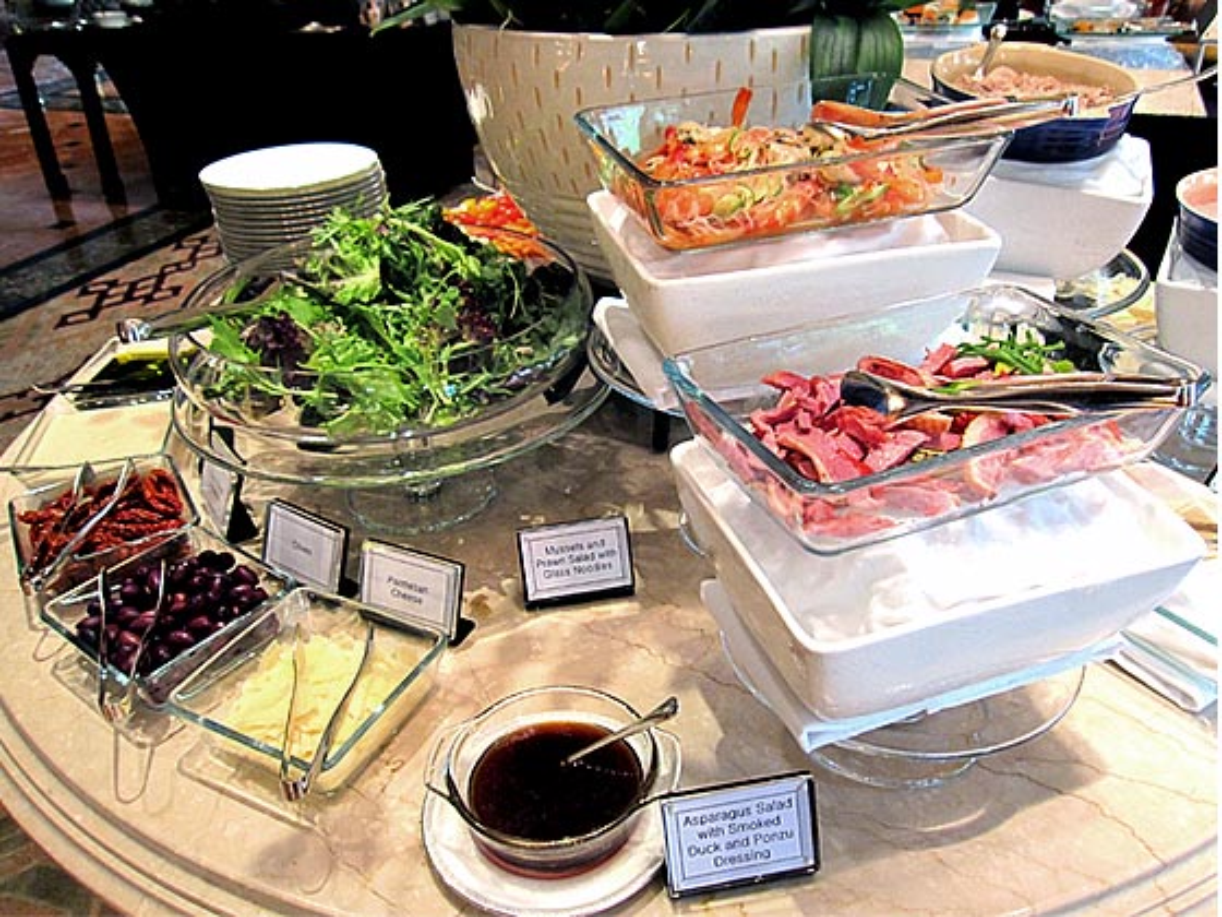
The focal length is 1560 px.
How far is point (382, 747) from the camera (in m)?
1.101
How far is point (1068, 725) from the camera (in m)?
1.097
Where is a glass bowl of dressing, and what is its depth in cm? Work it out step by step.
Pixel: (550, 789)
Edge pixels: (426, 787), (677, 771)
Span in the image = √((677 − 426)² + (787 − 771)²) = 252 px
Real span ≈ 16.4 cm
Depth = focal length × real span / span in the image = 1560 × 16.4 / 252 = 101.5 cm
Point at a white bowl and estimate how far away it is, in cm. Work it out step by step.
Pixel: (937, 588)
Edge pixels: (732, 597), (1185, 575)
Span in the image = √((1185 − 732)² + (597 − 575)²) = 454 px
Real span ≈ 27.6 cm
Depth = focal length × real span / span in the image = 1560 × 27.6 / 454 = 94.8 cm
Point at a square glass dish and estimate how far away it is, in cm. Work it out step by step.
Pixel: (943, 466)
Edge pixels: (695, 431), (1205, 387)
Span in the image = √((1205 − 695)² + (431 − 387)²) = 512 px
Real span ≈ 32.1 cm
Depth = focal length × real span / span in the image = 1560 × 32.1 / 512 = 97.8 cm
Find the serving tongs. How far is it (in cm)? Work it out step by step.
Pixel: (1020, 391)
Edge pixels: (841, 396), (1194, 391)
Span in the image = √((1194 − 841)² + (396 − 391)²) = 353 px
Real span ≈ 22.0 cm
Depth = focal length × real span / span in the image = 1560 × 22.0 / 353 = 97.2 cm
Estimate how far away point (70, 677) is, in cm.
118.7
